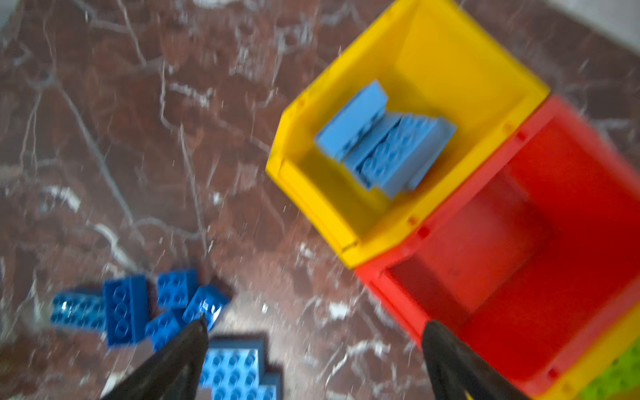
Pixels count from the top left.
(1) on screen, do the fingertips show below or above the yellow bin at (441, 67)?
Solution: below
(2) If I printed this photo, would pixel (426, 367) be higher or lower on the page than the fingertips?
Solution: lower
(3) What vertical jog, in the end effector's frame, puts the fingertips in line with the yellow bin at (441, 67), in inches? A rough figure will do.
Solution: up: 4 in
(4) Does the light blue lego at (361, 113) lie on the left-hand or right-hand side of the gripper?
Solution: right
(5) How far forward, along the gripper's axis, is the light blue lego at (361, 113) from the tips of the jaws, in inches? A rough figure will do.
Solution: about 5 in
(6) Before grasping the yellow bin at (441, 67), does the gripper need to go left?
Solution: no
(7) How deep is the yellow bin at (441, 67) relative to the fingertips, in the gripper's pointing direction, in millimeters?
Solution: about 159 mm
